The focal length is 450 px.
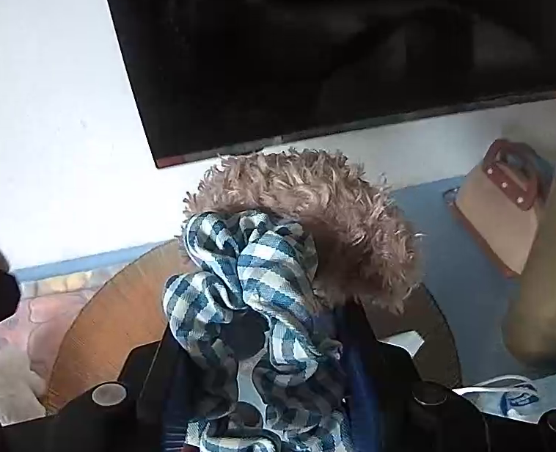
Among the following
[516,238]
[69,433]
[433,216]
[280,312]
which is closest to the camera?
[69,433]

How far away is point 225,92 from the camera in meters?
0.281

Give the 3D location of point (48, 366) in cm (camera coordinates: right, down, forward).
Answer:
(-20.7, 13.2, 36.3)

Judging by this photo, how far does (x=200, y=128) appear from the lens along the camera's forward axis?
11.69 inches

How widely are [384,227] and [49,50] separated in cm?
32.6

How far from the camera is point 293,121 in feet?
1.009

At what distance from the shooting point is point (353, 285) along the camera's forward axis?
11.9cm

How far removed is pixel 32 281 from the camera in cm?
45.2

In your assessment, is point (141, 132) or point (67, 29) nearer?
point (67, 29)

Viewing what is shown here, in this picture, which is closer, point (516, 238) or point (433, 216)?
point (516, 238)

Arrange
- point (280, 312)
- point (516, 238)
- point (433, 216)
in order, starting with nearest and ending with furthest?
point (280, 312) < point (516, 238) < point (433, 216)

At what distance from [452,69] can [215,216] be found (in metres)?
0.260

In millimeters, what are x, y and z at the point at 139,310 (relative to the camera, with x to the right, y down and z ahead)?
(-99, 62, 312)

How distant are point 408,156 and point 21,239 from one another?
437 mm

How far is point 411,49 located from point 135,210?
1.022ft

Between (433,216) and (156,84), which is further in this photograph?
(433,216)

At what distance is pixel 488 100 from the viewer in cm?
32.7

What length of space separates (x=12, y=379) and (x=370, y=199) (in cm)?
33.5

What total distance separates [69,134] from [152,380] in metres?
0.353

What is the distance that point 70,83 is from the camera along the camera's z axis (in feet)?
1.126

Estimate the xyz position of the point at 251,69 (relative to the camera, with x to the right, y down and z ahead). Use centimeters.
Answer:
(-1.7, -9.8, 27.3)

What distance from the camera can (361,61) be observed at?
0.283 metres

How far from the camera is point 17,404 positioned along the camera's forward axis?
11.81 inches
